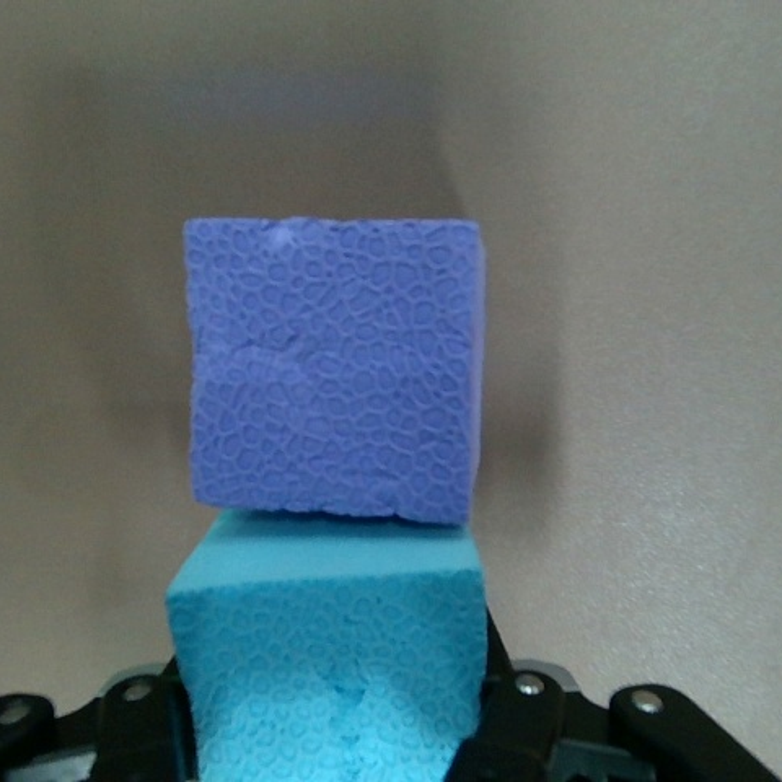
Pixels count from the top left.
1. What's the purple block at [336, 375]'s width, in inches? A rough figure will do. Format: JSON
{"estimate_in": 2}
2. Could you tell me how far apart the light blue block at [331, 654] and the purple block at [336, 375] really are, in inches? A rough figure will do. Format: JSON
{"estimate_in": 2}
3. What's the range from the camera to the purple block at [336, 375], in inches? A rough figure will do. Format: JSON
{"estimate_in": 5}
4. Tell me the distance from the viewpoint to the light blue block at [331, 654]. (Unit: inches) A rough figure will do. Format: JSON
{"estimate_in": 5}
